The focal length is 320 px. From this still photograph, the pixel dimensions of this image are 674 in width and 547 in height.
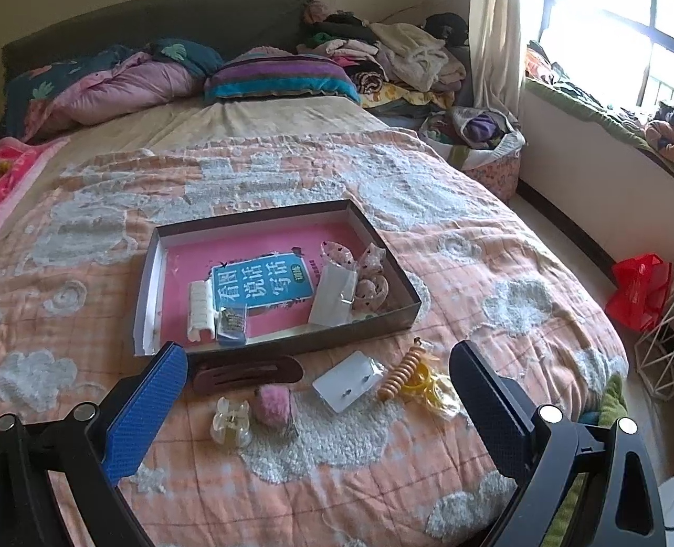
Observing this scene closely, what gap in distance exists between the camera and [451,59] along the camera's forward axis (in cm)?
154.8

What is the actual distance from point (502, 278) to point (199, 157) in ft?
2.19

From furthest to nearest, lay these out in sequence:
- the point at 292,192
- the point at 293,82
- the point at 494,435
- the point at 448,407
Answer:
the point at 293,82
the point at 292,192
the point at 448,407
the point at 494,435

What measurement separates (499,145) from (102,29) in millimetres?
2393

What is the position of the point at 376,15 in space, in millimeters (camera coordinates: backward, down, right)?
(-1762, -1830, 319)

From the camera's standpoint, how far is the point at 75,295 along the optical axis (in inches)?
13.22

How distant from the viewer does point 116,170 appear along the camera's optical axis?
1.985 ft

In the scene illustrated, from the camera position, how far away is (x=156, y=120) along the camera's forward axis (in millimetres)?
935

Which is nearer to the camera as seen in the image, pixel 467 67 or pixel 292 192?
pixel 292 192

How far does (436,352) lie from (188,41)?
145.6 centimetres

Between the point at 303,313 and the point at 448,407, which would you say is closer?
the point at 448,407

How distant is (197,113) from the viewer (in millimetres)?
945

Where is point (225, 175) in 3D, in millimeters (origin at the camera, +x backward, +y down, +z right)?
(-606, -198, -223)

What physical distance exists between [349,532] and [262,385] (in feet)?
0.55

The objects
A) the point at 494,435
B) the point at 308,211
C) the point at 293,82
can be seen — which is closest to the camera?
the point at 494,435

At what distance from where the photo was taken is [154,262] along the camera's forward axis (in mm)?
383

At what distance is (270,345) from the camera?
294 mm

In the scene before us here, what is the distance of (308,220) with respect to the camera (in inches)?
19.23

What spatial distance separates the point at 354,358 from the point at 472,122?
1545 millimetres

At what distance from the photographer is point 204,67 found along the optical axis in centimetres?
106.9

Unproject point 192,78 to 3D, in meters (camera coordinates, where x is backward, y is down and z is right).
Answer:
(-1.062, -0.803, -0.589)

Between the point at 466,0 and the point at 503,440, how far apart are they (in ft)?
7.87

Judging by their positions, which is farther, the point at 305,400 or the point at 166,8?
the point at 166,8
